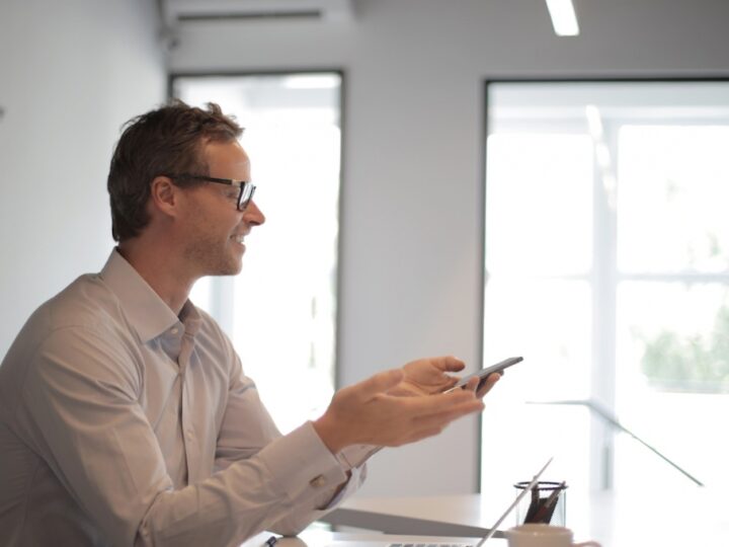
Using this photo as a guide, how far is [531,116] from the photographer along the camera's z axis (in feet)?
23.4

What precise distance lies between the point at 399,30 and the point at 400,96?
1.13 ft

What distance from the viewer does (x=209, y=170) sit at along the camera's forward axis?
209 cm

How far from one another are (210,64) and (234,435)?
11.7ft

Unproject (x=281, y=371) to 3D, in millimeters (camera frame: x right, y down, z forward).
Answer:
(-462, 547, 5586)

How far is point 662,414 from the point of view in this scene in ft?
22.9

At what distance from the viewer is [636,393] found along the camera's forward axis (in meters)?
7.08

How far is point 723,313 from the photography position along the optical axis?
684 centimetres

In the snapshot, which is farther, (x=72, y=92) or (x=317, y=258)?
(x=317, y=258)

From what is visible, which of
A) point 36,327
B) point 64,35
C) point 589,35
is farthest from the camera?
point 589,35

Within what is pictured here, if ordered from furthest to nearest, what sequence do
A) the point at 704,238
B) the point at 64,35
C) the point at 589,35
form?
the point at 704,238 > the point at 589,35 > the point at 64,35

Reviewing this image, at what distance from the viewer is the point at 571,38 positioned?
5121 millimetres

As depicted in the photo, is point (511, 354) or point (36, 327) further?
point (511, 354)

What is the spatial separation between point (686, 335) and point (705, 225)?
0.80 meters

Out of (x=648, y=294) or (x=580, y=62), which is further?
(x=648, y=294)

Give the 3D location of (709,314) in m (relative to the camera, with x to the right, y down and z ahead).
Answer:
(2.37, 0.28, 6.86)

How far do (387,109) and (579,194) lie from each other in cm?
257

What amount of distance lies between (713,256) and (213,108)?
215 inches

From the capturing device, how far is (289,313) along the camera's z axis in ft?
18.5

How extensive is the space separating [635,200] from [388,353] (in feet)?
9.67

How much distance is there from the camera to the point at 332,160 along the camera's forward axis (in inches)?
216

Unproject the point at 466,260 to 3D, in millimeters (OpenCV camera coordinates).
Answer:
(525, -65, 5148)

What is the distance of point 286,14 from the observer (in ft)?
17.1
